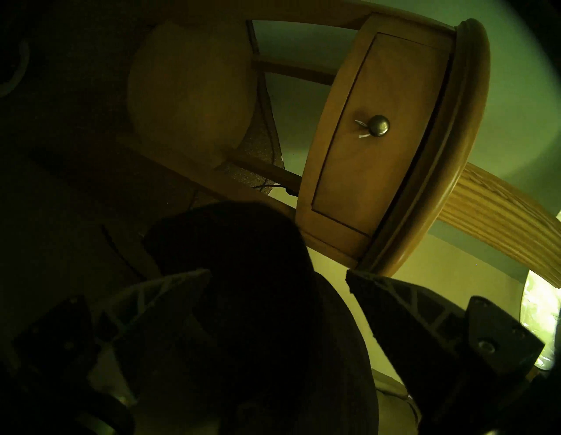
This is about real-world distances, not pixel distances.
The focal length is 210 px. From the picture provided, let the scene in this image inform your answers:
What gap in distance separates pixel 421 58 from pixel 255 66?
51.7 cm

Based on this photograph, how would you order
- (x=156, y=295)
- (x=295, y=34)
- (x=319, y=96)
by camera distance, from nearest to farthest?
(x=156, y=295)
(x=295, y=34)
(x=319, y=96)

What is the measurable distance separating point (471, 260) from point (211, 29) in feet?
5.088

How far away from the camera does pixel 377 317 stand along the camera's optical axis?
8.5 cm

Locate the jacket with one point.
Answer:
[243, 257]

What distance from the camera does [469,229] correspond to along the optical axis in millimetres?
333

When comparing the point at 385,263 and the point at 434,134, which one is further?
the point at 385,263

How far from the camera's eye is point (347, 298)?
107.1 centimetres

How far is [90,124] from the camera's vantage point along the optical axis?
371 mm

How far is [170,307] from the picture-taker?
0.257ft

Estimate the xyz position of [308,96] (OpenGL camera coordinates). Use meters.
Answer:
(0.122, 0.485, -0.827)

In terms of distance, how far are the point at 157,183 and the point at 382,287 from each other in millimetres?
660

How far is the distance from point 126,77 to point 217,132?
10.24 inches

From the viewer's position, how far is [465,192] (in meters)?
0.310

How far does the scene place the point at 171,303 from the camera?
7.9cm

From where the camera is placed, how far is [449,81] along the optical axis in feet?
0.503

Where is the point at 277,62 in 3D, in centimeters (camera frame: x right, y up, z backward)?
(-0.3, 39.7, -51.4)

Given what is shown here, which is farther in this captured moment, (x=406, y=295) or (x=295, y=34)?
(x=295, y=34)
